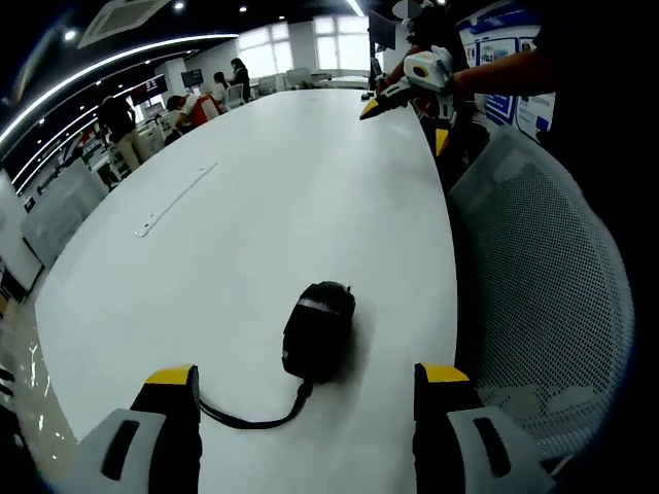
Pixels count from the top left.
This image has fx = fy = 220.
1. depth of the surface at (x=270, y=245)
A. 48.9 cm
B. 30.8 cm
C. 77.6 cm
B
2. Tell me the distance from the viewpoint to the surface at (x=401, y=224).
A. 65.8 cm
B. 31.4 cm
B
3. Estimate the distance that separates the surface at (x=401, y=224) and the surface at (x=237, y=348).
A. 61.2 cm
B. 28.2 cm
B
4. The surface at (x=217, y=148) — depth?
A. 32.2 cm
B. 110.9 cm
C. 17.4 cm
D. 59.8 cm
D
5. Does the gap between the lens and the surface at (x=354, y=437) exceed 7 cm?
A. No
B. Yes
B
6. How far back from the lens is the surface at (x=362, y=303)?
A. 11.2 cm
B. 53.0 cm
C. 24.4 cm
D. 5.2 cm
C
